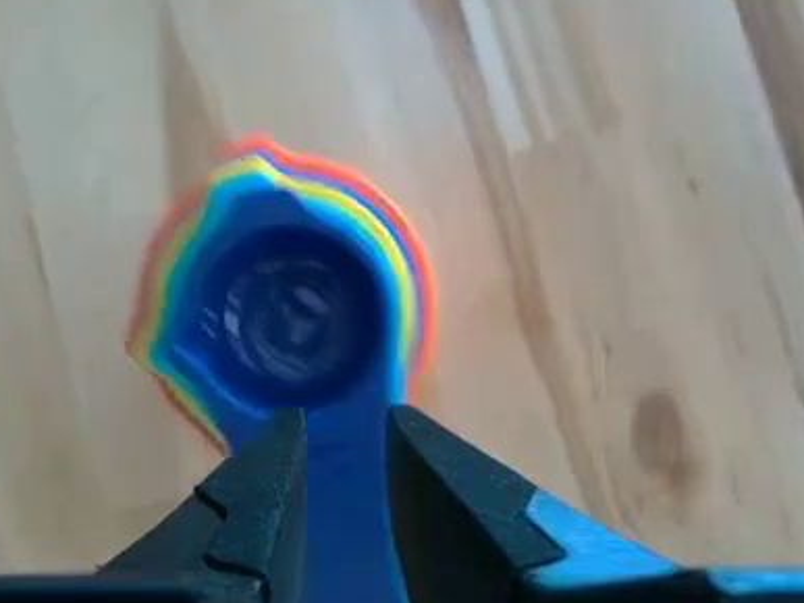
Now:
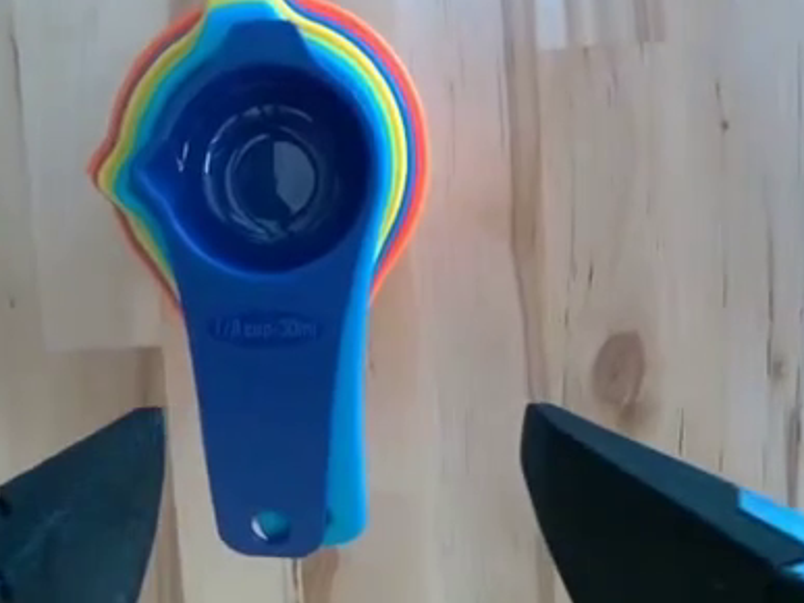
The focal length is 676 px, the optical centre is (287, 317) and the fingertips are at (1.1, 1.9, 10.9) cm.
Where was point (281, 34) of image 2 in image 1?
[280, 199]
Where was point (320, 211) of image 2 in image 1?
[342, 344]
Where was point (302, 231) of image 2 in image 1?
[329, 366]
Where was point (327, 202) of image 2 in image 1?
[347, 335]
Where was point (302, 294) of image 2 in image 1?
[340, 424]
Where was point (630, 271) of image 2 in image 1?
[642, 336]
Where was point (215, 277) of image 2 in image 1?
[258, 425]
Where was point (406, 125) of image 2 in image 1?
[403, 251]
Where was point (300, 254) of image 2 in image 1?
[331, 388]
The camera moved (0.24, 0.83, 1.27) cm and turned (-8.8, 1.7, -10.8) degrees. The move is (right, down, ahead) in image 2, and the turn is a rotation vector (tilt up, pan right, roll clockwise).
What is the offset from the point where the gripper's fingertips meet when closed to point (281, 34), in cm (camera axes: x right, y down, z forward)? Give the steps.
In image 1: (280, 199)
Lens distortion: small
With the camera's turn undone = (280, 199) rotated by (8.8, -1.7, 10.8) degrees = (293, 88)
Disparity in y = 88 - 34 = 54 px
Pixels from centre = 88 - 317 = -229 px
Depth = (focal length * move down - pixels from centre * move ahead) / disparity = (676 * 0.83 - (-229) * 1.27) / 54 = (561.08 - (-290.83)) / 54 = 851.91 / 54 = 15.8 cm
Right of the camera = (x - centre x) * depth / focal length = (281 - 287) * 15.8 / 676 = -0.1 cm
Down from the camera = (y - centre y) * depth / focal length = (34 - 317) * 15.8 / 676 = -6.6 cm
Offset = (right, down, depth) - fingertips = (-0.1, -6.6, 15.8) - (1.1, 1.9, 10.9) = (-1.2, -8.5, 4.9) cm
Would closing now pinch that exact spot? no
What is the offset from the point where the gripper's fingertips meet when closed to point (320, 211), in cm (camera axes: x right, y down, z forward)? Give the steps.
In image 1: (342, 344)
Lens distortion: small
With the camera's turn undone = (342, 344) rotated by (8.8, -1.7, 10.8) degrees = (326, 248)
Disparity in y = 248 - 211 = 37 px
Pixels from centre = 248 - 317 = -69 px
Depth = (focal length * move down - pixels from centre * move ahead) / disparity = (676 * 0.83 - (-69) * 1.27) / 37 = (561.08 - (-87.63)) / 37 = 648.71 / 37 = 17.5 cm
Right of the camera = (x - centre x) * depth / focal length = (320 - 287) * 17.5 / 676 = 0.9 cm
Down from the camera = (y - centre y) * depth / focal length = (211 - 317) * 17.5 / 676 = -2.7 cm
Offset = (right, down, depth) - fingertips = (0.9, -2.7, 17.5) - (1.1, 1.9, 10.9) = (-0.2, -4.6, 6.6) cm
Would closing now pinch that exact spot? no
